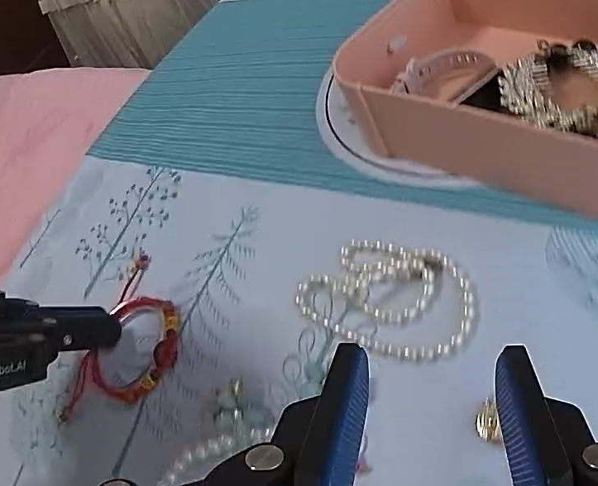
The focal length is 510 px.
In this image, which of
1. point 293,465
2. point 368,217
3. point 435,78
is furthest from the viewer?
point 435,78

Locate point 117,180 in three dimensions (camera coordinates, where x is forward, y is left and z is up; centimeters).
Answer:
(38.6, 14.6, 4.8)

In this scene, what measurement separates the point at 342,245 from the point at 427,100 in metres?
0.080

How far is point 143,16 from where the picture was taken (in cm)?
156.7

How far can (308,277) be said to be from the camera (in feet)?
0.792

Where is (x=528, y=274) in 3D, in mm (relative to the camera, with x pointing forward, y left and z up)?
(192, -93, -13)

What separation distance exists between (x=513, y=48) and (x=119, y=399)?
306 mm

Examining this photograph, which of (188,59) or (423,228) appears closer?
(423,228)

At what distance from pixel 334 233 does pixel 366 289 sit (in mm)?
40

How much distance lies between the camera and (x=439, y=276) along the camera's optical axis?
21.1cm

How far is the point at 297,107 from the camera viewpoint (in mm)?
335

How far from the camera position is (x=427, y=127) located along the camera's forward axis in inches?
8.81

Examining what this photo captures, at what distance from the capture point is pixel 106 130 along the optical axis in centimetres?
45.4

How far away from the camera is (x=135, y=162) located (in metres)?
0.389

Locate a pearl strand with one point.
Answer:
(388, 303)

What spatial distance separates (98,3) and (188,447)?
1.879m

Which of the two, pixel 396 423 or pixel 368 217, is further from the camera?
pixel 368 217

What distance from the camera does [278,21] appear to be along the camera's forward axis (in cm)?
43.5
